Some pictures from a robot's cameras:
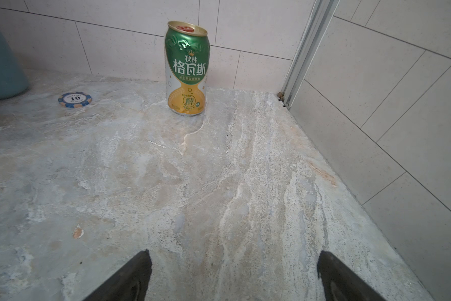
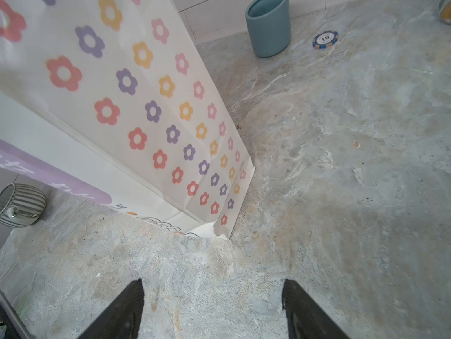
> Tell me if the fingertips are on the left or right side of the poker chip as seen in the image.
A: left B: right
A
